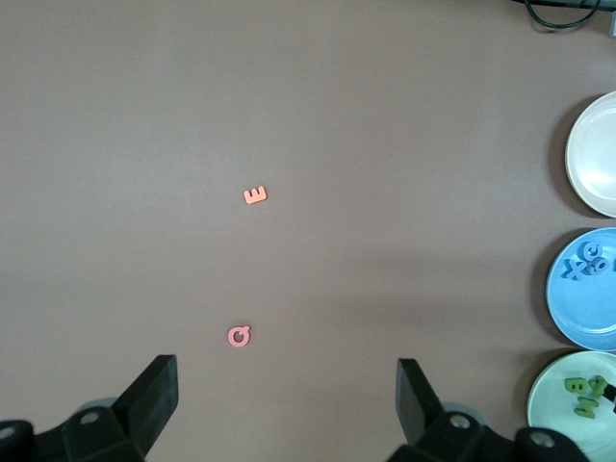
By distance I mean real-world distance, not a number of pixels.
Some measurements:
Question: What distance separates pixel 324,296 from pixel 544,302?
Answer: 36.1 cm

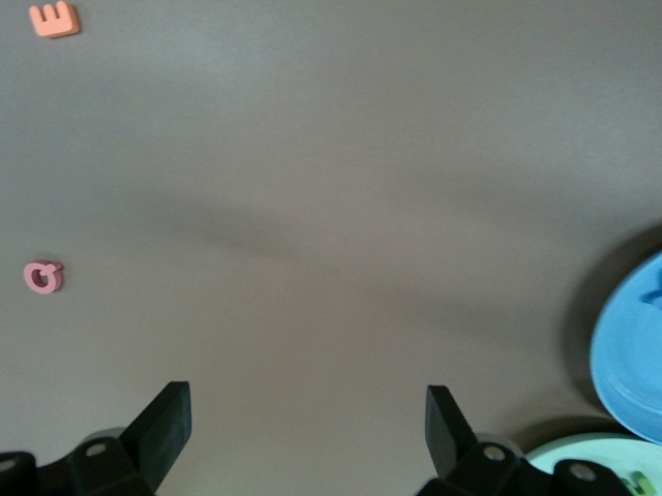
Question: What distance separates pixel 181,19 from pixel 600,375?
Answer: 43.4 cm

